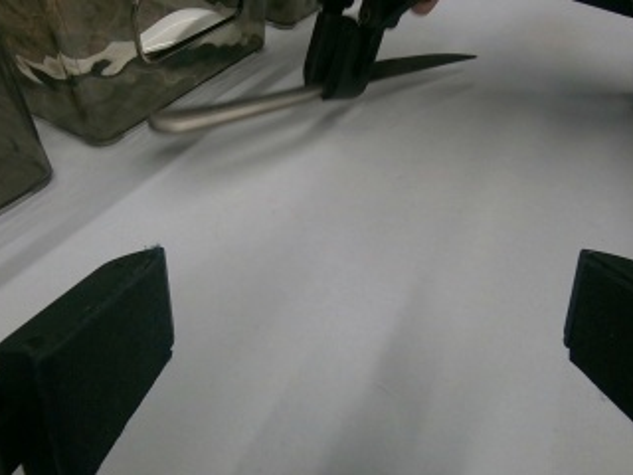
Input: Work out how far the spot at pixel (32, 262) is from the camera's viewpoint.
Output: 0.169 metres
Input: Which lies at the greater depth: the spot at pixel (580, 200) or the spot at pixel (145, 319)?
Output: The spot at pixel (580, 200)
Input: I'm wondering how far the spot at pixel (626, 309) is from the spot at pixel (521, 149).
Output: 0.212 metres
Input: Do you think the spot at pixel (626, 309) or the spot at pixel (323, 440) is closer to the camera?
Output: The spot at pixel (626, 309)
